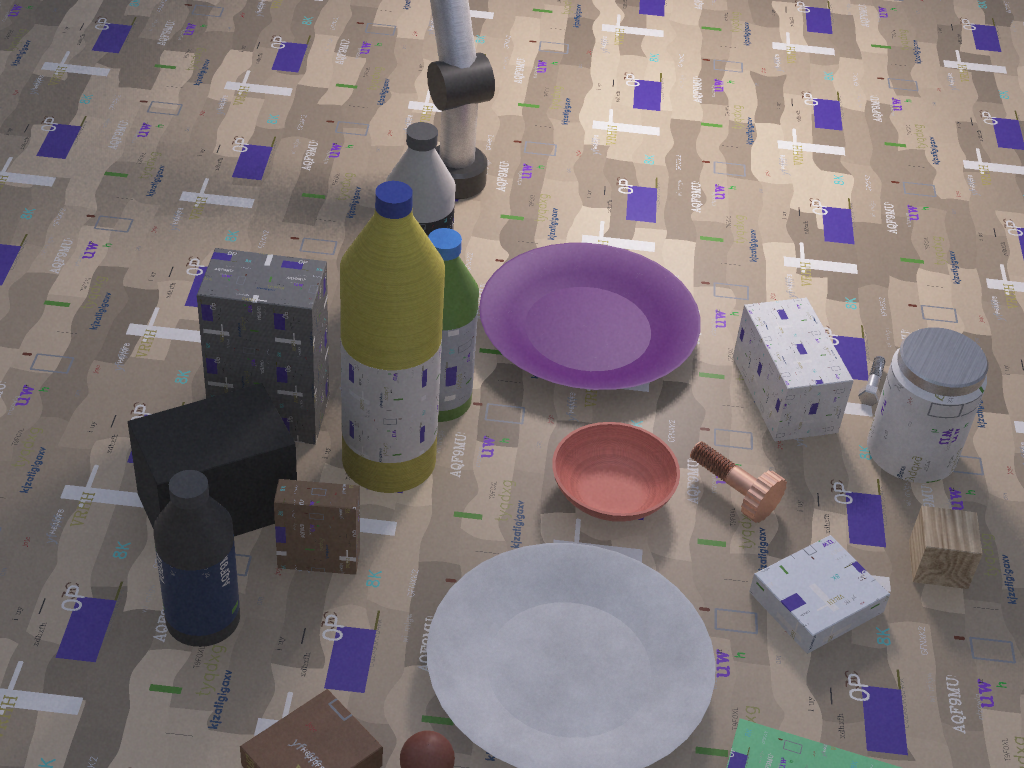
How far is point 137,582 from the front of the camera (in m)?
1.374

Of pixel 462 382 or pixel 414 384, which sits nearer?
pixel 414 384

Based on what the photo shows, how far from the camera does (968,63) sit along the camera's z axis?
2.073m

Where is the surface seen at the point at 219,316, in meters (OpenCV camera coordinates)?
(-0.257, -0.059, 1.405)

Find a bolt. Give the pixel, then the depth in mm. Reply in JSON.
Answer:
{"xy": [873, 381], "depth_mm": 1597}

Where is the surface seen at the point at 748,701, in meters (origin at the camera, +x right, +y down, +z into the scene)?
(0.196, 0.264, 1.326)

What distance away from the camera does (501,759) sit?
1.243 m

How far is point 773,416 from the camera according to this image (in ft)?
5.059

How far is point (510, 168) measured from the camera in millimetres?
1842

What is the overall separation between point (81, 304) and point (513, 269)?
44.5 centimetres

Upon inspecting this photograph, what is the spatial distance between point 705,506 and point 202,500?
486mm

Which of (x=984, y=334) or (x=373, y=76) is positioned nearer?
(x=984, y=334)

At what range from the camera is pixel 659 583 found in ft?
4.537

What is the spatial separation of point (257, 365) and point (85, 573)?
0.774ft

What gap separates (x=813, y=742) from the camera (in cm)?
127.9

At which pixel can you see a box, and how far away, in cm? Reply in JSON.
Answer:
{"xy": [314, 739], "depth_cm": 124.0}

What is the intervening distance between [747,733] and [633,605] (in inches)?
6.17

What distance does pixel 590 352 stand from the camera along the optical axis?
5.306 feet

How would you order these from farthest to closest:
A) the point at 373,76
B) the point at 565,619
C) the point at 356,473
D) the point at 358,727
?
1. the point at 373,76
2. the point at 356,473
3. the point at 565,619
4. the point at 358,727
